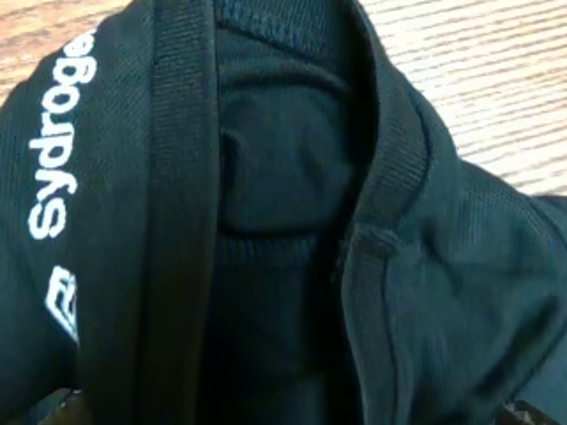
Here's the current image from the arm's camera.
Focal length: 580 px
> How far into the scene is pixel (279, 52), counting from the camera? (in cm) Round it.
Maybe 13 cm.
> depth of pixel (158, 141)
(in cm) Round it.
Pixel (158, 141) sits about 11 cm away.
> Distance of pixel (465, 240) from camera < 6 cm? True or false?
False.
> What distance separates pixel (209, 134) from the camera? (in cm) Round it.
Depth: 11 cm.
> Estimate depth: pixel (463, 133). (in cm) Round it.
Close to 15 cm.
